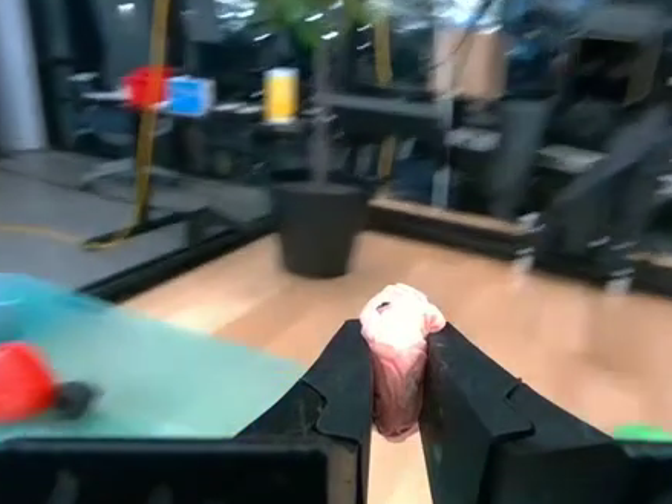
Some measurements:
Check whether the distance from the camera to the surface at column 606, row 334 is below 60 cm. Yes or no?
yes

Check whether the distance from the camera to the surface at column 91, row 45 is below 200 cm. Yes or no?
no

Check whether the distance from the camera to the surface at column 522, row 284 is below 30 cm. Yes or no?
no

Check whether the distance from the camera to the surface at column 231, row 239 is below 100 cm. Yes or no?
yes

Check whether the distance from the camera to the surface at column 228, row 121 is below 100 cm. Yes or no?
no

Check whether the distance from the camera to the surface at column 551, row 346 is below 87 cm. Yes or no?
yes

